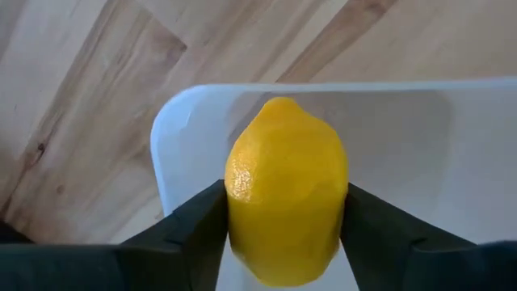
How far is the lemon at column 284, row 191 from the end effector fingertips? No need to be exact. Reply in plain English.
Answer:
The Euclidean distance from the gripper fingertips to the lemon at column 284, row 191 is 29 millimetres.
